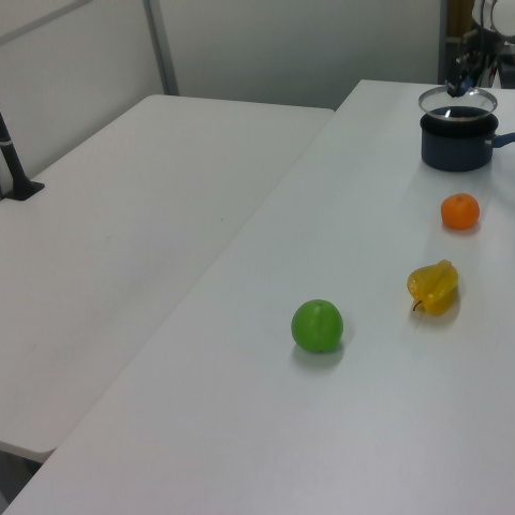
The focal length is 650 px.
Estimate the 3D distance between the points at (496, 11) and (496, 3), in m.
0.013
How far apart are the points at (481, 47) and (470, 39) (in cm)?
2.8
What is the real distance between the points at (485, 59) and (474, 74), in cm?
6.8
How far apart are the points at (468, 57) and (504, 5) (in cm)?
22.2
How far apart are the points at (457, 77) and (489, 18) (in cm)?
13.6
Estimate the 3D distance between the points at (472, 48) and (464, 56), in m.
0.023
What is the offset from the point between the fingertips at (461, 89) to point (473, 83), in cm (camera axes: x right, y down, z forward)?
2.7, -1.6, 0.7
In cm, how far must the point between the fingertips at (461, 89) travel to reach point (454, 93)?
3.9
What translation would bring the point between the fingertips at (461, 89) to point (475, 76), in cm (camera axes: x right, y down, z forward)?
2.9, -2.6, -0.6
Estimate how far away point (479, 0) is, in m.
1.232
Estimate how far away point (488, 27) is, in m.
1.241
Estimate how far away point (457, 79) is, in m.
1.334
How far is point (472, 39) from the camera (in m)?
1.286
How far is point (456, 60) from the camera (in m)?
1.305
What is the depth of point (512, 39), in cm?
111.8
